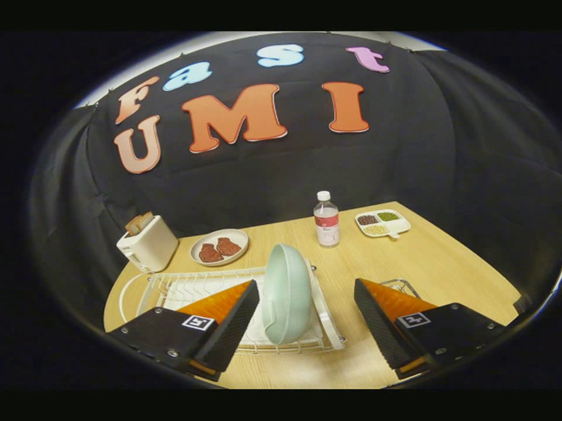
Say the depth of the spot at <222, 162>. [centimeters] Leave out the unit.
64.6
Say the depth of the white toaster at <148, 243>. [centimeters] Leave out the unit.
49.3
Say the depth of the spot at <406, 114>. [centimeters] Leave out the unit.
52.3
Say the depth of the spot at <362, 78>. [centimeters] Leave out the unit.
47.4
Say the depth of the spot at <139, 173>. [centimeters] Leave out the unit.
65.3
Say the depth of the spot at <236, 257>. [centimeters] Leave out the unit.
51.8
